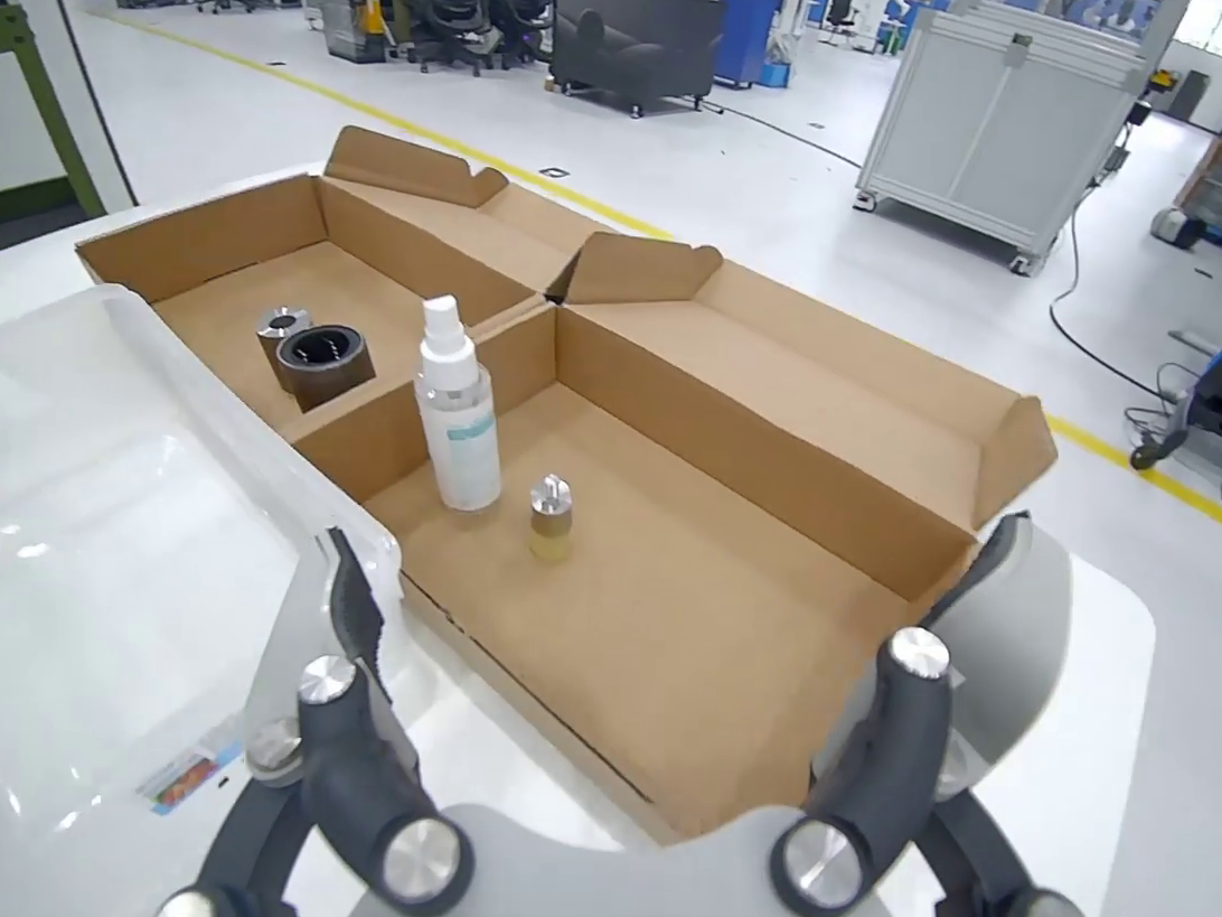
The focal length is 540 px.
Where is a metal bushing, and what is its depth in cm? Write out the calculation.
Pixel: (323, 362)
Edge pixels: (283, 380), (363, 340)
Apparent span = sqrt((363 - 283)**2 + (380 - 340)**2) = 89 px
Real span ~ 5.3 cm
Distance = focal length * real span / apparent span = 540 * 5.3 / 89 = 32.2 cm
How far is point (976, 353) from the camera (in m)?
1.771
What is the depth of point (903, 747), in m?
0.072
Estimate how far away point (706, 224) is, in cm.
218.0
